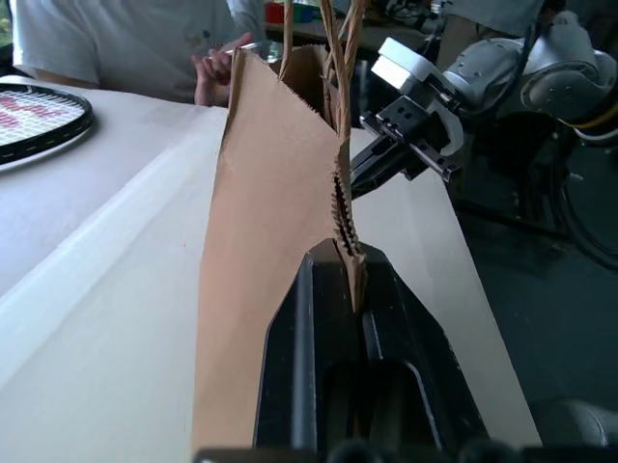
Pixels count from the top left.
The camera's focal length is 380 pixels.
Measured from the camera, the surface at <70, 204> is 36.6 centimeters away.
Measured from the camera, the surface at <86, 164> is 43.0 centimeters away.
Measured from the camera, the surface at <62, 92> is 57.1 centimeters away.
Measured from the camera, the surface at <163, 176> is 43.3 centimeters away.
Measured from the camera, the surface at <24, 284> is 27.6 centimeters away.
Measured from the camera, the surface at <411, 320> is 6.6 centimeters away.
